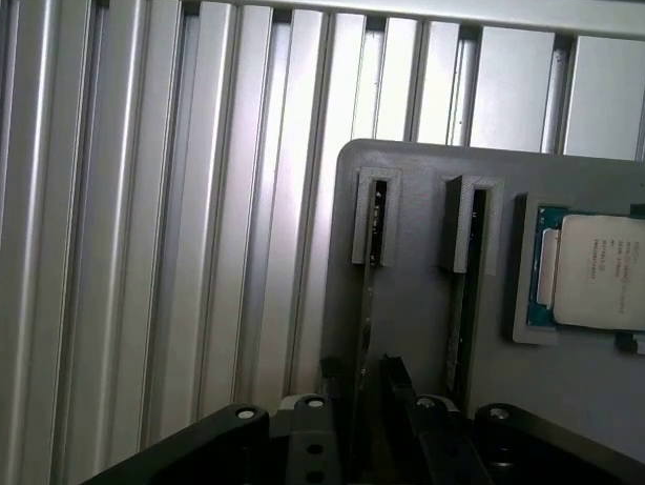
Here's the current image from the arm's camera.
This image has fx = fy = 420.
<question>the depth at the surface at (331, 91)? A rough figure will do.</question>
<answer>That's 18 centimetres.</answer>
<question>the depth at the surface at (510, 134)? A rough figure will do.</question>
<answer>That's 17 centimetres.</answer>
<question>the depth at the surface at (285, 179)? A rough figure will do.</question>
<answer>That's 18 centimetres.</answer>
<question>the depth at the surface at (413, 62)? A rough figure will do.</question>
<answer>That's 17 centimetres.</answer>
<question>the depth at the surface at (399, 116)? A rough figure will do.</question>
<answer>That's 18 centimetres.</answer>
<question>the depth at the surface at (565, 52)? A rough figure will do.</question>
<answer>That's 17 centimetres.</answer>
